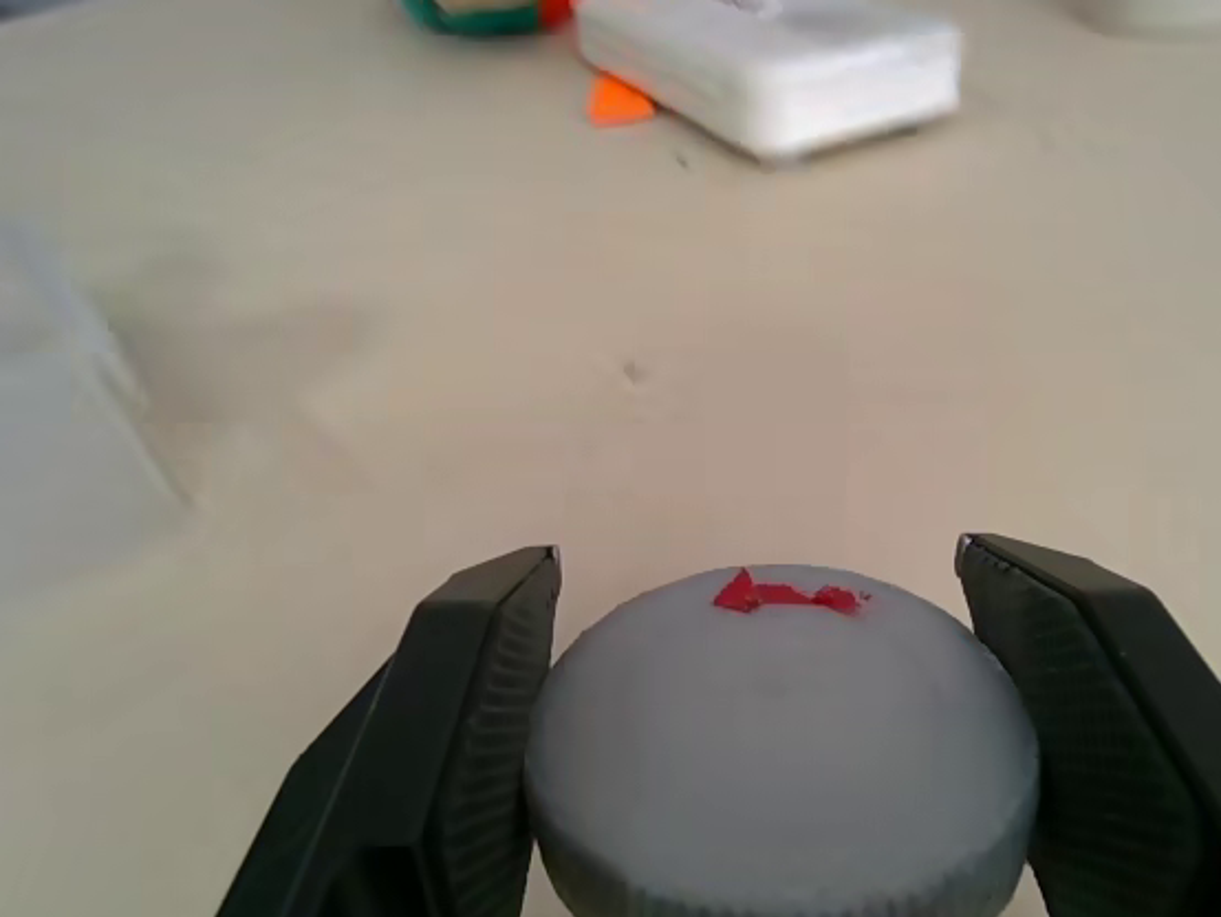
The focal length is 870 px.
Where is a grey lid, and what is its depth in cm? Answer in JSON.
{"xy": [785, 794], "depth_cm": 6.9}
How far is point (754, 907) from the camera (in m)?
0.062
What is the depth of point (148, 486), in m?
0.194
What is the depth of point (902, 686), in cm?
7.8
